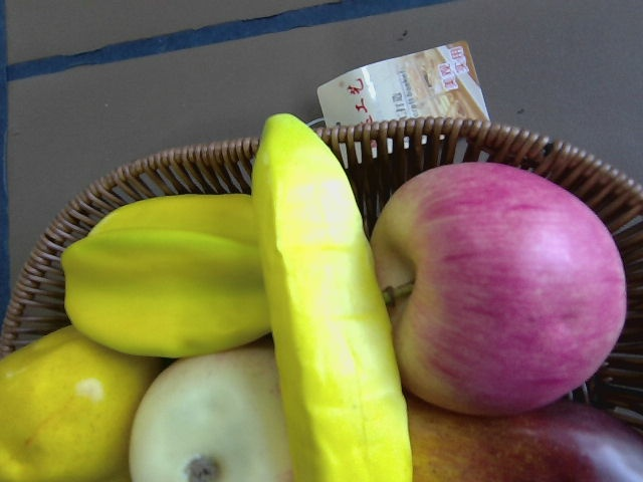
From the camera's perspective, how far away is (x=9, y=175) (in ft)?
0.914

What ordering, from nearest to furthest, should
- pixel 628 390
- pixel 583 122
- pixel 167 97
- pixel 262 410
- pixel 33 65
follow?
pixel 262 410
pixel 628 390
pixel 583 122
pixel 167 97
pixel 33 65

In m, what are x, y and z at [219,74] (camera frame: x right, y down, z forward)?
(-0.054, -0.087, 0.245)

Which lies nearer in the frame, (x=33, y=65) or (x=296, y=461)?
(x=296, y=461)

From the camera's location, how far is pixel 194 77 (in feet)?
0.816

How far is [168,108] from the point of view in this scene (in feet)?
0.828

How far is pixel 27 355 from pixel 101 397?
1.49 inches

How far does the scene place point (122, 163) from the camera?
25.9cm

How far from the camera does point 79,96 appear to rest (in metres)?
0.267

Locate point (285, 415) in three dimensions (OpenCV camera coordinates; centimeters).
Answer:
(-1.1, 5.2, 13.7)

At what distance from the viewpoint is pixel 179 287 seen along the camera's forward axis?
172 mm

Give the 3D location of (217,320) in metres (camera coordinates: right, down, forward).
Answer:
(-0.039, 0.030, 0.171)

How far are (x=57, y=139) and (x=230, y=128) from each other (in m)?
0.110

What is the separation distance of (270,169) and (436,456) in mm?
112

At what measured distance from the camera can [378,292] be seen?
0.151 meters

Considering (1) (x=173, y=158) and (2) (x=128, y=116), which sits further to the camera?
(2) (x=128, y=116)

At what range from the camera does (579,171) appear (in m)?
0.161

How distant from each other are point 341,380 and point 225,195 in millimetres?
99

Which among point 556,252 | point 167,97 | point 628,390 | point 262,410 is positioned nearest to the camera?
point 556,252

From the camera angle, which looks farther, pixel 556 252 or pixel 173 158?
pixel 173 158

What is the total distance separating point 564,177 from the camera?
0.165 m

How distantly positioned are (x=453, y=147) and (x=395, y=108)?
4.7 centimetres
